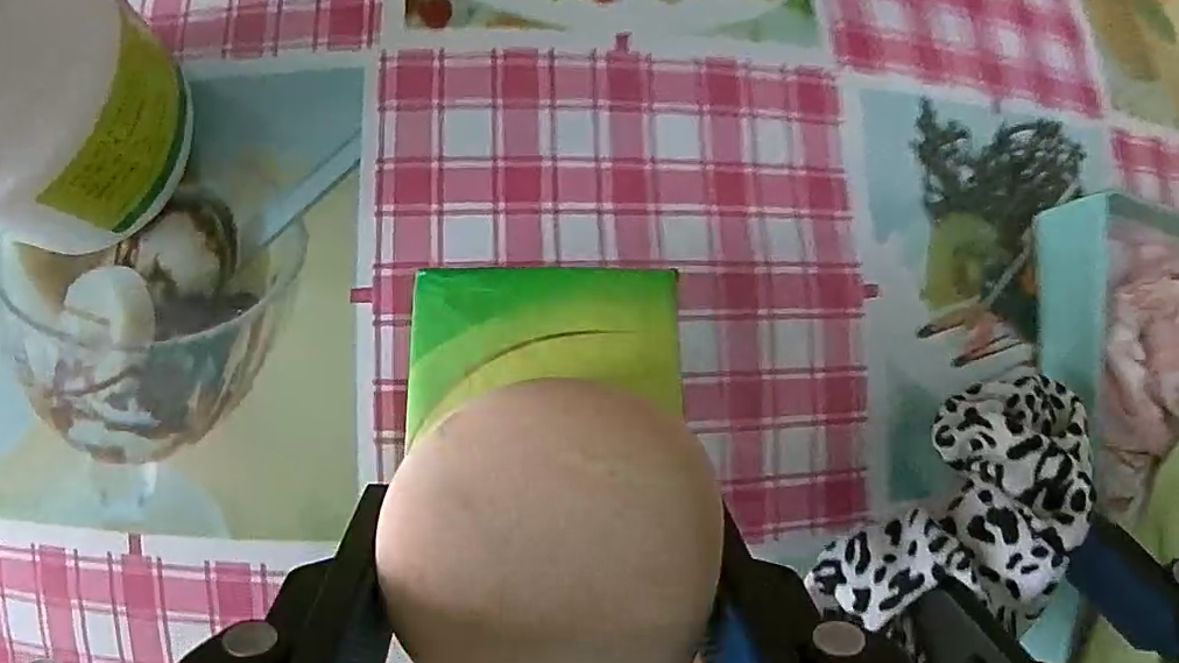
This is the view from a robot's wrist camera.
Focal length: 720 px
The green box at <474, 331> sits 11.5 cm from the camera.
